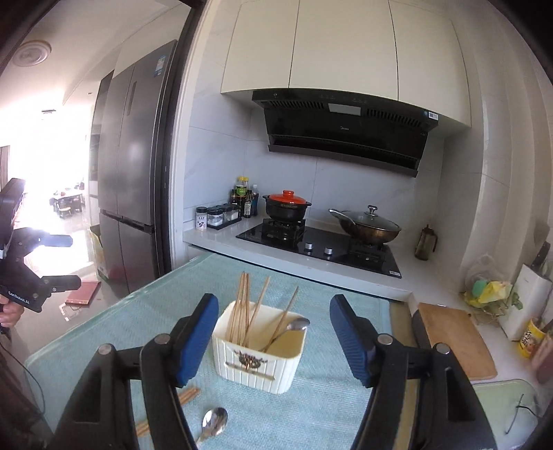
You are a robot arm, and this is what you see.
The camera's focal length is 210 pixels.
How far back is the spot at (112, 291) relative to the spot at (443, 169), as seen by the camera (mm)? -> about 626 mm
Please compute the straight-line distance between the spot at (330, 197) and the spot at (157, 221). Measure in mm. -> about 970 mm
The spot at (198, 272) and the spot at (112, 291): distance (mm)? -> about 1461 mm
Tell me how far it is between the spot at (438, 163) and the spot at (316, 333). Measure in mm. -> about 1171 mm
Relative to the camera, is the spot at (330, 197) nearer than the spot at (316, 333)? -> no
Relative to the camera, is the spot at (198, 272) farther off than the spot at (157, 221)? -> no
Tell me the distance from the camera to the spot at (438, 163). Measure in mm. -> about 908 mm
